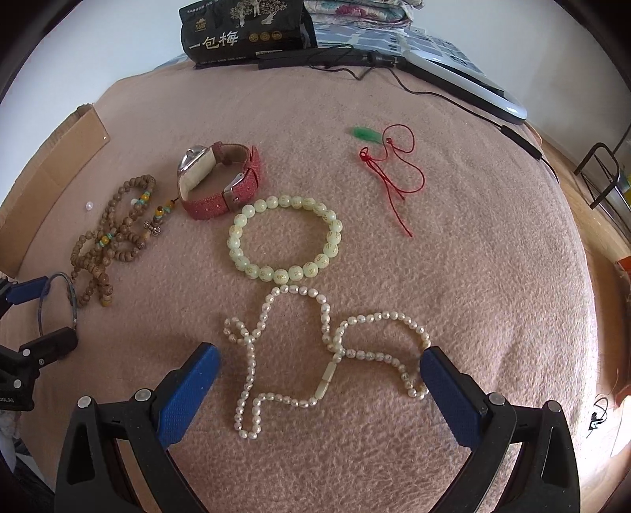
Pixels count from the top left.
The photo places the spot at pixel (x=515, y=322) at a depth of 115 mm.
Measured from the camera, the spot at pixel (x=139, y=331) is 111 mm away.
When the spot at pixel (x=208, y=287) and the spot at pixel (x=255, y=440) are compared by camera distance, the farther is the spot at pixel (x=208, y=287).
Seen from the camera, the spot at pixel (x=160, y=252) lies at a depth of 131 mm.
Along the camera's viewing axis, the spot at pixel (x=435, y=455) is 87 mm out.
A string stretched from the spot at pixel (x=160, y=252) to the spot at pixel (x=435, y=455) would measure 197 mm.
